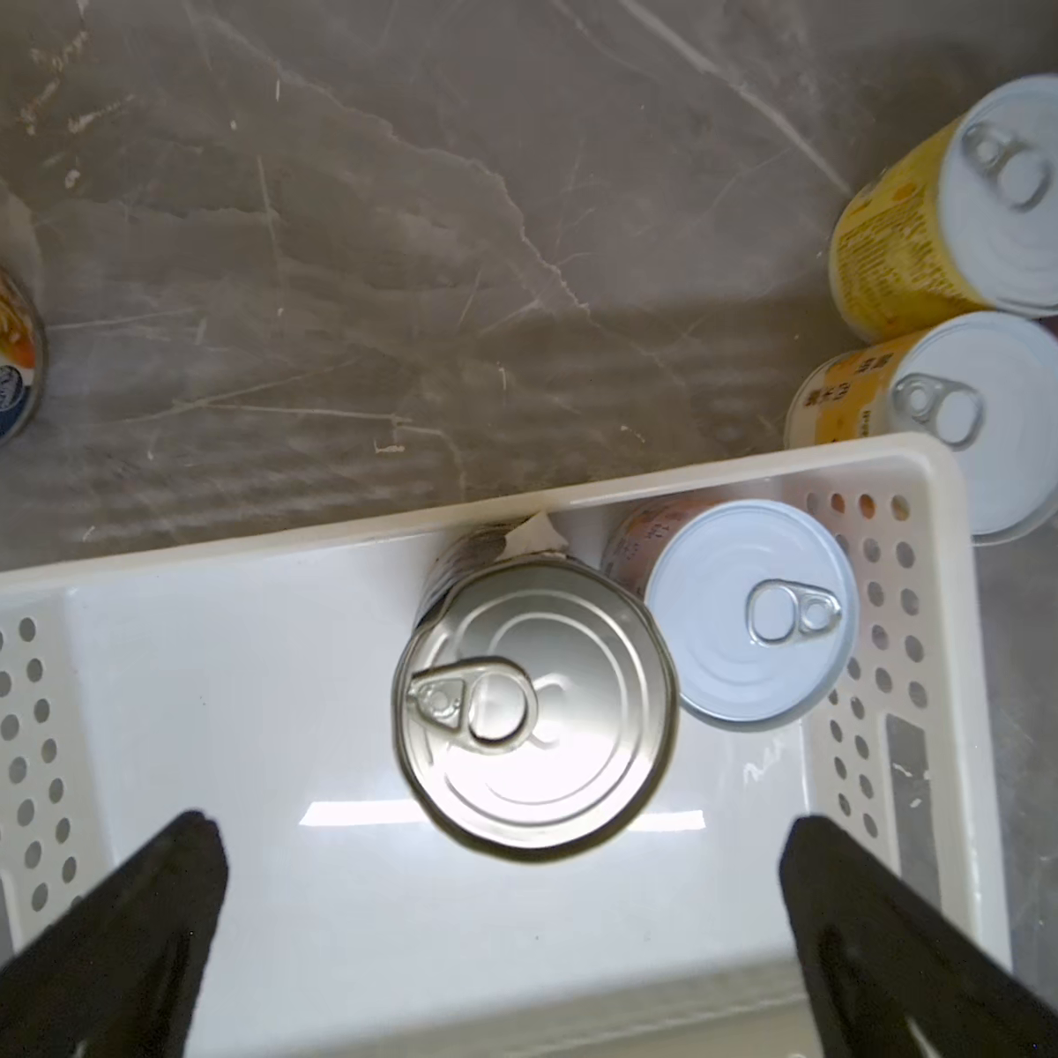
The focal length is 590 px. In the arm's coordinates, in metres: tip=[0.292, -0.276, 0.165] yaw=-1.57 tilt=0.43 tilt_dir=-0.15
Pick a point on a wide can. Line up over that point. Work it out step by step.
Wide can: pixel (532, 677)
Spot straight below the gripper: (478, 713)
Error right in the image ≈ 0.014 m
Error up in the image ≈ 0.009 m
Image right, in the arm's axes = (cos(yaw), sin(yaw)) = (cos(-1.57), sin(-1.57)) = (0.001, -1.000)
Image up, in the arm's axes = (-sin(yaw), cos(yaw)) = (1.000, 0.001)
Move = error right × image right + error up × image up = 0.014 × (0.001, -1.000) + 0.009 × (1.000, 0.001) = (0.009, -0.014) m
Target = tip + move = (0.292, -0.276) + (0.009, -0.014) = (0.301, -0.290) m
Distance to move = √(0.009² + (-0.014)²) = 0.017 m
Lined up before moving (within 0.02 m)? 0.017 < 0.02, so yes
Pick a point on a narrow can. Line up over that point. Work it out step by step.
Narrow can: pixel (1002, 218)
Spot straight below the gripper: (478, 713)
Error right in the image ≈ 0.184 m
Error up in the image ≈ 0.139 m
Image right, in the arm's axes = (cos(yaw), sin(yaw)) = (cos(-1.57), sin(-1.57)) = (0.001, -1.000)
Image up, in the arm's axes = (-sin(yaw), cos(yaw)) = (1.000, 0.001)
Move = error right × image right + error up × image up = 0.184 × (0.001, -1.000) + 0.139 × (1.000, 0.001) = (0.139, -0.184) m
Target = tip + move = (0.292, -0.276) + (0.139, -0.184) = (0.431, -0.460) m
Distance to move = √(0.139² + (-0.184)²) = 0.231 m
Lined up before moving (within 0.02 m)? 0.231 ≥ 0.02, so no
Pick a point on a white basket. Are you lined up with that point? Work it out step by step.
White basket: pixel (209, 659)
Spot straight below the gripper: (478, 713)
Error right in the image ≈ -0.110 m
Error up in the image ≈ -0.013 m, ignoring height (the point only appears above the landing spot because of the viewpoint)
Image right, in the arm's axes = (cos(yaw), sin(yaw)) = (cos(-1.57), sin(-1.57)) = (0.001, -1.000)
Image up, in the arm's axes = (-sin(yaw), cos(yaw)) = (1.000, 0.001)
Move = error right × image right + error up × image up = -0.110 × (0.001, -1.000) + (-0.013) × (1.000, 0.001) = (-0.013, 0.110) m
Target = tip + move = (0.292, -0.276) + (-0.013, 0.110) = (0.279, -0.166) m
Distance to move = √((-0.013)² + 0.110²) = 0.111 m
Lined up (within 0.02 m)? 0.111 ≥ 0.02, so no
